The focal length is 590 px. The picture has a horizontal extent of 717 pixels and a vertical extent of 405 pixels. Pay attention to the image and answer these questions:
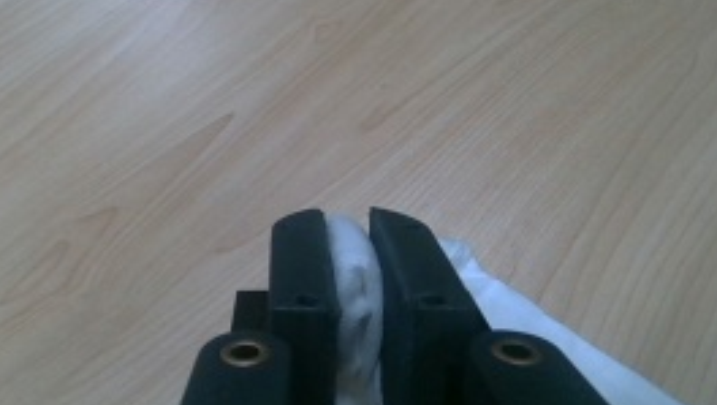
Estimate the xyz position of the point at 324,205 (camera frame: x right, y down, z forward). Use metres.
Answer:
(-0.016, 0.001, 0.258)

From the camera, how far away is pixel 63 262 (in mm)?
234

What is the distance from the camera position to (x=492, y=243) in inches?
9.96

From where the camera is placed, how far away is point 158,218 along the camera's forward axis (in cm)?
24.8

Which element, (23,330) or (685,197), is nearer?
(23,330)

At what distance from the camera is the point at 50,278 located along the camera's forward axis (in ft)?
0.75

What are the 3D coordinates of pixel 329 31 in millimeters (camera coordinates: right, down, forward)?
(-16, -90, 317)

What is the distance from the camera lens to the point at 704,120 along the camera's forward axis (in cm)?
29.7

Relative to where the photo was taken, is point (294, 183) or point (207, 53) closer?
point (294, 183)

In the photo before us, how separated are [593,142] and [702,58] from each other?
0.277ft

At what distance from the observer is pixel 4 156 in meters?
0.26

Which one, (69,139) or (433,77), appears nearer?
(69,139)

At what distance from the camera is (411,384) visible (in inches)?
3.07

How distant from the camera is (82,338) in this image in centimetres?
21.7

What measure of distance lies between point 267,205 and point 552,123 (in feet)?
0.46

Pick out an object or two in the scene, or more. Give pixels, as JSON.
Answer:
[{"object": "cloth", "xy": [357, 294]}]

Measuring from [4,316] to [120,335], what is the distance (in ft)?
0.16

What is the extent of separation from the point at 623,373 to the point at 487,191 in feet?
0.29
